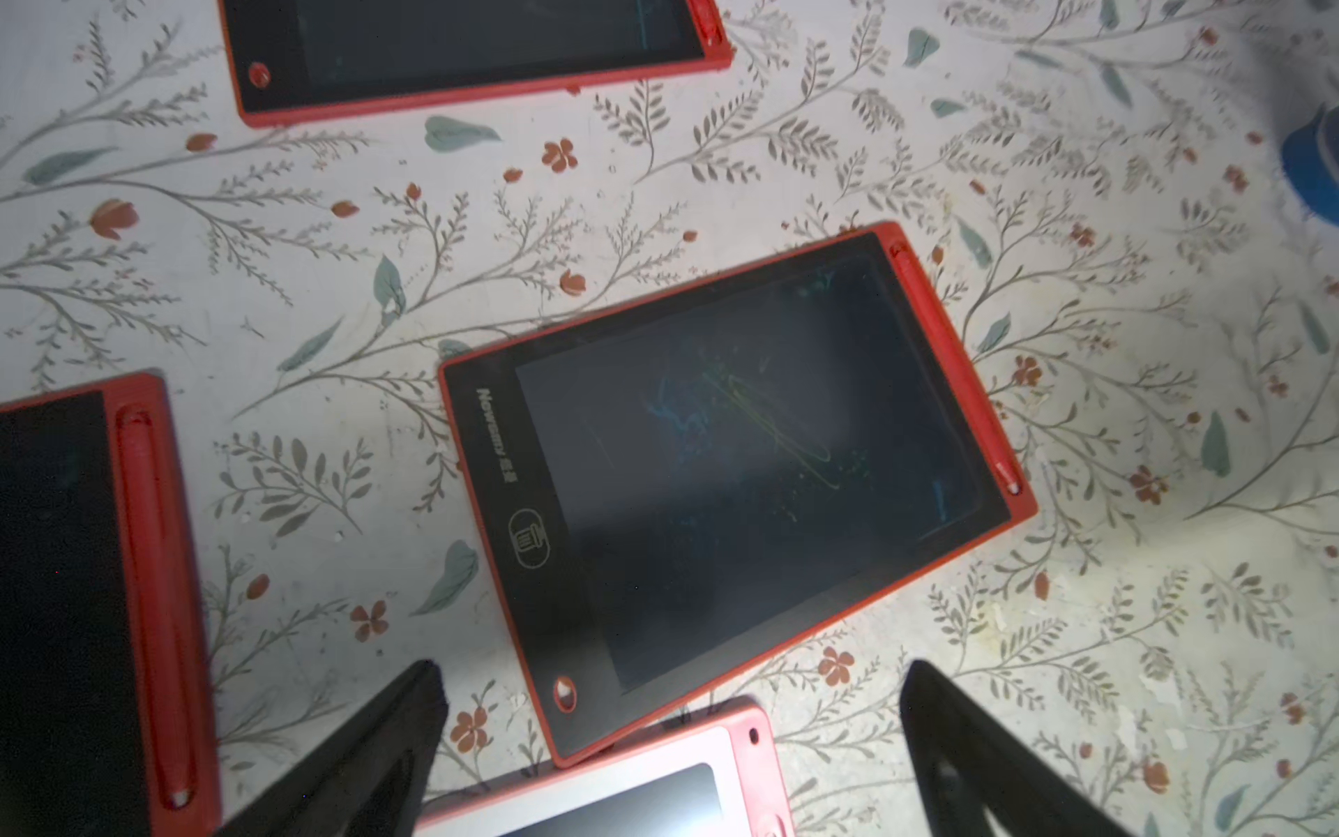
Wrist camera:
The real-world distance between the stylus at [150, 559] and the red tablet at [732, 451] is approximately 0.203 meters.
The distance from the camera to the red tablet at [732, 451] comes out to 0.194 meters.
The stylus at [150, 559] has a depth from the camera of 0.154 meters.
